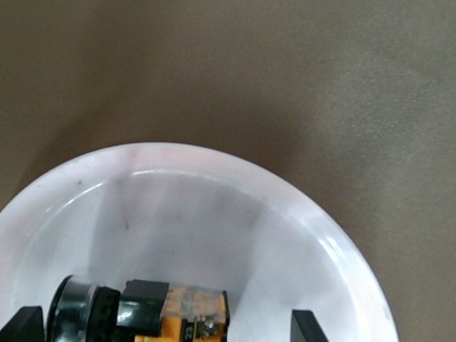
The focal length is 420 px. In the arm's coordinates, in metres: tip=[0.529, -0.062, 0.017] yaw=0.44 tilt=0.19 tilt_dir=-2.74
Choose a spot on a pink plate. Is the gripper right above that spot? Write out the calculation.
Pink plate: at (174, 177)
Going straight down, the gripper lands at: (171, 319)
Gap right in the image ≈ -0.003 m
Gap up in the image ≈ 0.053 m
Image right, in the arm's axes = (cos(yaw), sin(yaw)) = (cos(0.44), sin(0.44)) = (0.905, 0.426)
Image up, in the arm's axes = (-sin(yaw), cos(yaw)) = (-0.426, 0.905)
Move = gap right · image right + gap up · image up = -0.003 · (0.905, 0.426) + 0.053 · (-0.426, 0.905) = (-0.025, 0.047) m
Goal = tip + move = (0.529, -0.062) + (-0.025, 0.047) = (0.504, -0.015) m
Distance to move = √((-0.025)² + 0.047²) = 0.053 m
Lined up (within 0.02 m)? 0.053 ≥ 0.02, so no
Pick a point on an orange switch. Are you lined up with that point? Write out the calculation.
Orange switch: at (148, 333)
Going straight down, the gripper lands at: (171, 319)
Gap right in the image ≈ -0.005 m
Gap up in the image ≈ 0.002 m
Image right, in the arm's axes = (cos(yaw), sin(yaw)) = (cos(0.44), sin(0.44)) = (0.905, 0.426)
Image up, in the arm's axes = (-sin(yaw), cos(yaw)) = (-0.426, 0.905)
Move = gap right · image right + gap up · image up = -0.005 · (0.905, 0.426) + 0.002 · (-0.426, 0.905) = (-0.005, 0.000) m
Goal = tip + move = (0.529, -0.062) + (-0.005, 0.000) = (0.524, -0.062) m
Distance to move = √((-0.005)² + 0.000²) = 0.005 m
Lined up (within 0.02 m)? 0.005 < 0.02, so yes
